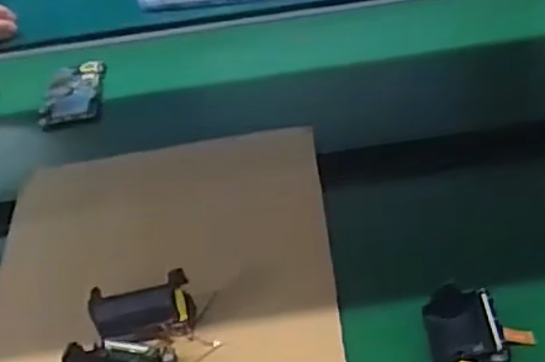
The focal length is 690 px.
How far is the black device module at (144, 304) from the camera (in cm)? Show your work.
Edges: (92, 322), (193, 298)
Physical span ≈ 8.2 cm
Apparent span = sqrt((193 - 92)^2 + (322 - 298)^2) = 104 px
Depth = focal length * physical span / apparent span = 690 * 8.2 / 104 = 54.4 cm
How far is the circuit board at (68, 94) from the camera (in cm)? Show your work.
Edges: (82, 62), (82, 122)
Physical span ≈ 7.1 cm
Apparent span = 122 - 62 = 60 px
Depth = focal length * physical span / apparent span = 690 * 7.1 / 60 = 81.7 cm
